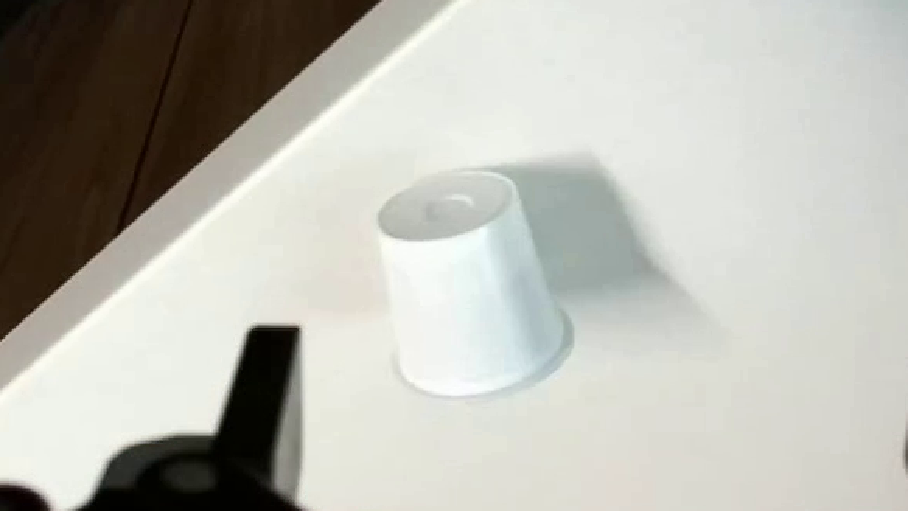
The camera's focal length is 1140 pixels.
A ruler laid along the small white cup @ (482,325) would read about 60 mm.
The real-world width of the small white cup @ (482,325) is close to 41 mm.
